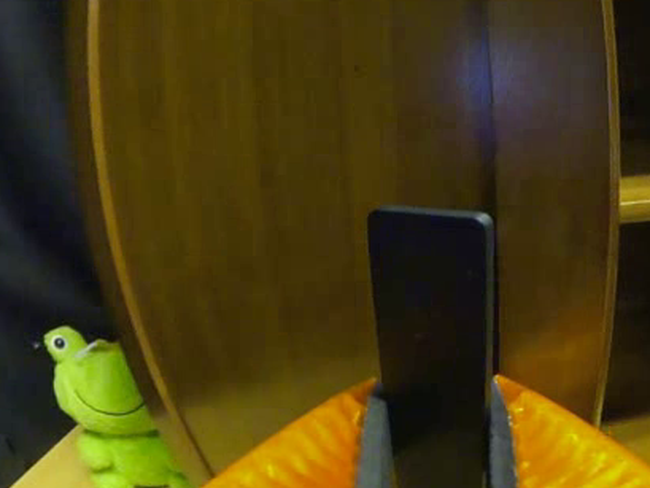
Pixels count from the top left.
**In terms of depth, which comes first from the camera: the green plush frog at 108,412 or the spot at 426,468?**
the spot at 426,468

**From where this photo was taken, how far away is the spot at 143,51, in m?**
The depth is 0.220 metres.

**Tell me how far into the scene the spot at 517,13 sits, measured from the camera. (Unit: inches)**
About 4.5 inches.

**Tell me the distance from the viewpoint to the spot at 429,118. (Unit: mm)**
It's about 147 millimetres away.

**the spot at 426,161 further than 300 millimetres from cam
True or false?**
false

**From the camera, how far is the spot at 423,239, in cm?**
It's 11.9 centimetres away.

